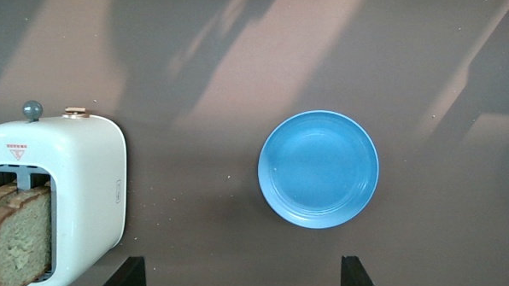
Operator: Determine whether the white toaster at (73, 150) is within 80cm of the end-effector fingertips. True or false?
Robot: True.
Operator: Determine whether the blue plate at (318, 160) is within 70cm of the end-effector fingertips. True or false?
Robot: True.
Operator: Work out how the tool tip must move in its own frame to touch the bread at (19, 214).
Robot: 26.8cm to the left, 4.3cm down, 20.2cm forward.
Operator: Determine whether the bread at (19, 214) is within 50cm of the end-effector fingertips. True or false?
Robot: True.
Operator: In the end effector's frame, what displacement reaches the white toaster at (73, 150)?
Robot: 23.1cm to the left, 2.4cm up, 25.1cm forward.
